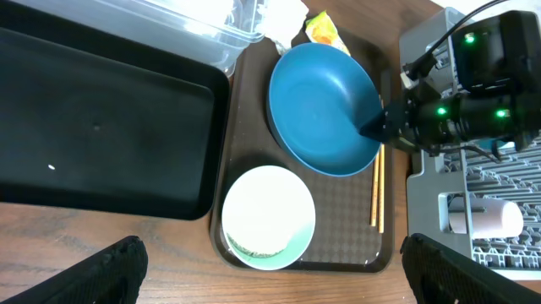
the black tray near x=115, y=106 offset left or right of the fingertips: left: 182 mm
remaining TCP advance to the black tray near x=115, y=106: 234 mm
